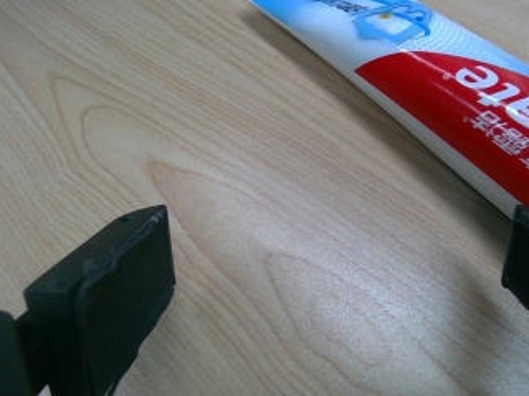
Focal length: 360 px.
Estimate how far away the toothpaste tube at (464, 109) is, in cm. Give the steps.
Real size ≈ 3.8 cm
Edges: (438, 155), (500, 50)
Size in the image = √((500 - 438)² + (155 - 50)²) = 122 px
Depth = focal length × real size / size in the image = 360 × 3.8 / 122 = 11.2 cm
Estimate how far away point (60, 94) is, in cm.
15.1
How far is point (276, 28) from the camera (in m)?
0.17
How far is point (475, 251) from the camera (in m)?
0.11
